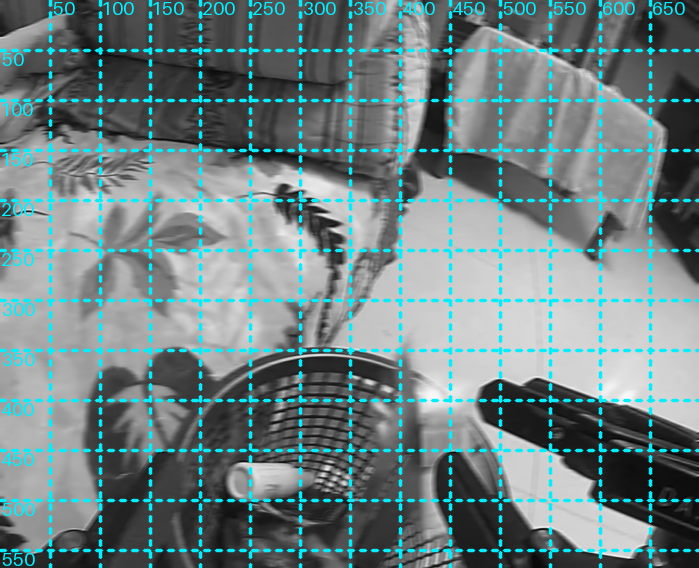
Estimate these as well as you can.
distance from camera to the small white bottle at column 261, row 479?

27cm

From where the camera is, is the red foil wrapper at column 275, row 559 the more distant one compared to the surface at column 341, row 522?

no

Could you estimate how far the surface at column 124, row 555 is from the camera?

6cm

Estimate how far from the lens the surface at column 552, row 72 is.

138cm

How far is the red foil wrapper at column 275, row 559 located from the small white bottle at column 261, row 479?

6cm

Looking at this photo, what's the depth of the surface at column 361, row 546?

25cm

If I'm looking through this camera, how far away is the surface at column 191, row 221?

36cm

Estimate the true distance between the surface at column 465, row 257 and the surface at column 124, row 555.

135cm

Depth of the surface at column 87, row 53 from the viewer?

53cm

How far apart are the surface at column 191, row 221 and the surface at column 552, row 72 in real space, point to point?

166cm

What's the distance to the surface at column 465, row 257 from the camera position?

133cm

